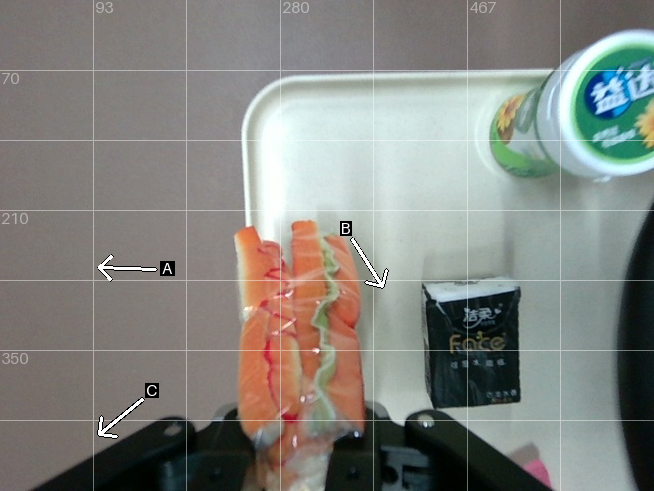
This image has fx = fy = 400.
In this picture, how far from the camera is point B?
~0.250 meters
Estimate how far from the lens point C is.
~0.276 meters
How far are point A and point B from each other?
~0.186 meters
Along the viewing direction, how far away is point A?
~0.257 meters
